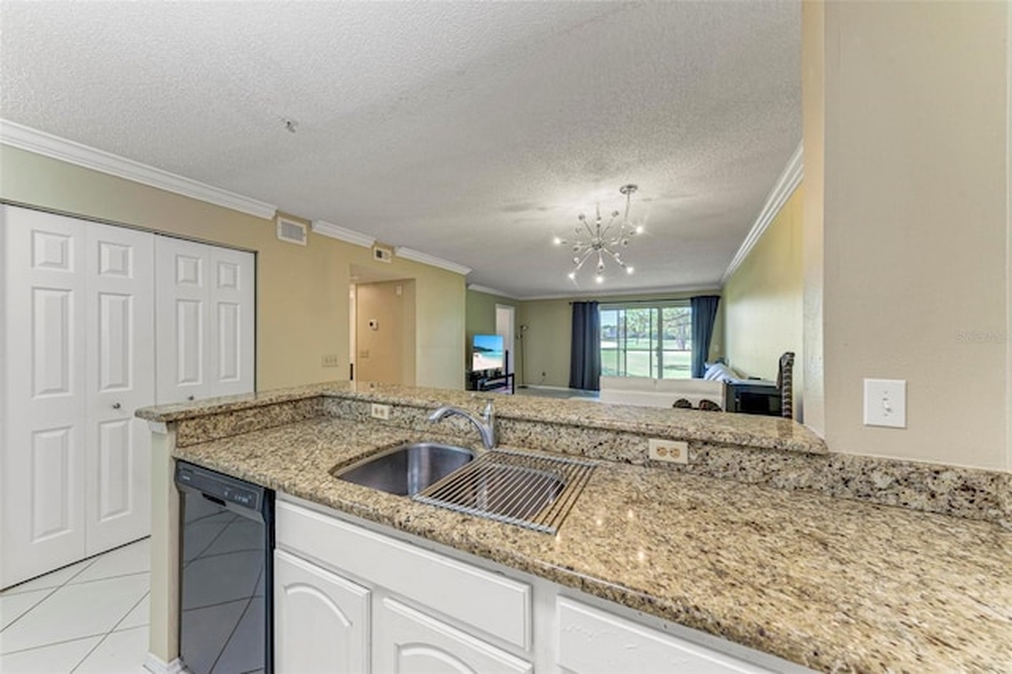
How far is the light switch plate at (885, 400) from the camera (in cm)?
90.9
